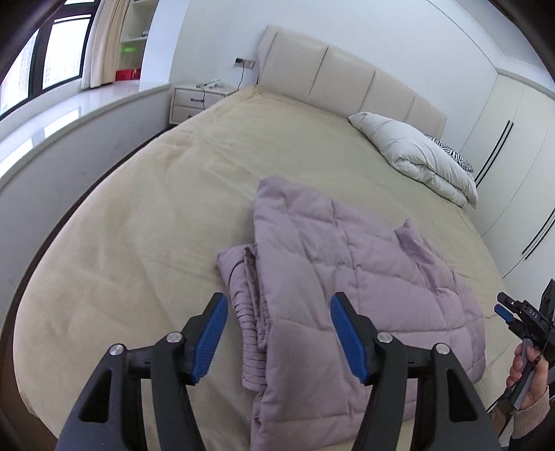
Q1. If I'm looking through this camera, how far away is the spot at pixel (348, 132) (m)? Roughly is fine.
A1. Depth: 1.20 m.

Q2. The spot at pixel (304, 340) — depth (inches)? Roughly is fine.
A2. It's roughly 6 in from the lens.

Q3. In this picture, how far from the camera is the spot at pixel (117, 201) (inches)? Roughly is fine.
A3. 11 in from the camera.

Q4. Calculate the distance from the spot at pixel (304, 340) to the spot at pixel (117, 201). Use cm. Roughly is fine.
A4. Looks like 33 cm.

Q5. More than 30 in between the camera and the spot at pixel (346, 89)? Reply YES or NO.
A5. YES

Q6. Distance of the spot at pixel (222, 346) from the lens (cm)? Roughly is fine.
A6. I'd say 19 cm.

